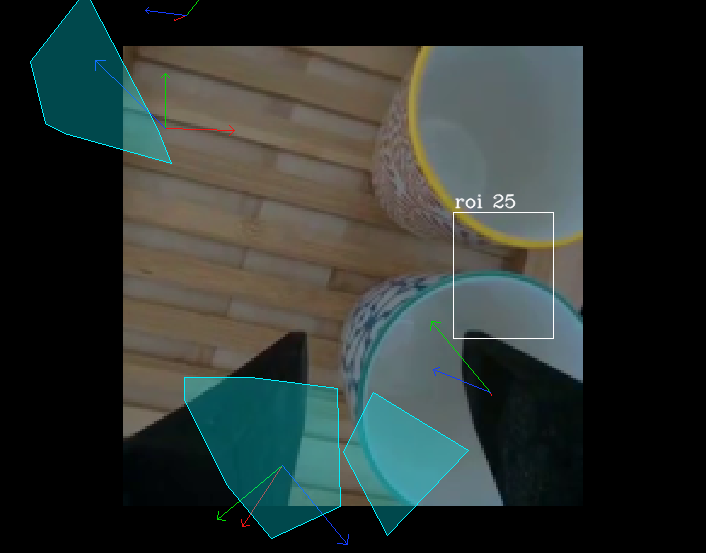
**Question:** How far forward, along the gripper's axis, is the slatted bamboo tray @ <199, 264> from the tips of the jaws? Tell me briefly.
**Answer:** Roughly 131 mm.

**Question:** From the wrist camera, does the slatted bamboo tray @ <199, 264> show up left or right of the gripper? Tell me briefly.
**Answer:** I'm going with left.

